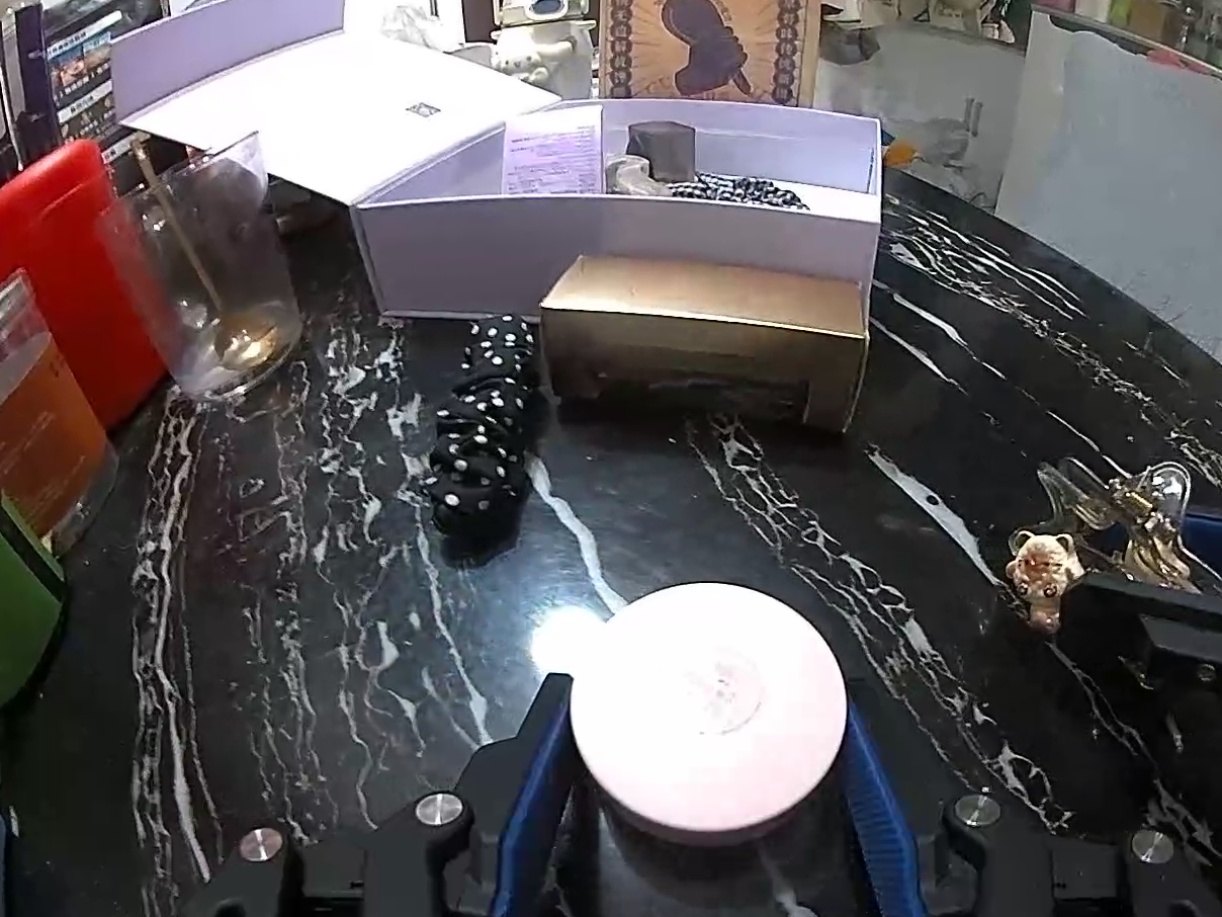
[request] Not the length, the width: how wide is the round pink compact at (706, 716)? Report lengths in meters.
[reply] Close to 0.048 meters.
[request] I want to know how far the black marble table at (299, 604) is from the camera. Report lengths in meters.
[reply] Around 0.152 meters.
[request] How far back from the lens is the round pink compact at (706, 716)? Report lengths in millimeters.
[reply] It's roughly 102 millimeters from the lens.
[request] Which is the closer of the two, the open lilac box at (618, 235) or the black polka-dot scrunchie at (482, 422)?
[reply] Looks like the black polka-dot scrunchie.
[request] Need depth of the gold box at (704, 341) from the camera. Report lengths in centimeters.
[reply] 17.9 centimeters, roughly.
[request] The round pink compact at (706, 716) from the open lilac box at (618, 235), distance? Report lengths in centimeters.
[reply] ~17.6 centimeters
